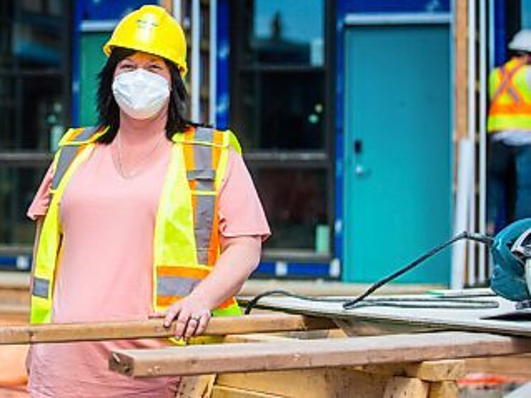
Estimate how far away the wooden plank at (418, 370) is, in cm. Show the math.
Endpoints: (357, 368), (465, 361)
True size ≈ 23.7 cm
Apparent size = sqrt((465 - 357)^2 + (368 - 361)^2) = 108 px
Focal length ≈ 1400 px
Depth = focal length * true size / apparent size = 1400 * 23.7 / 108 = 307.2 cm
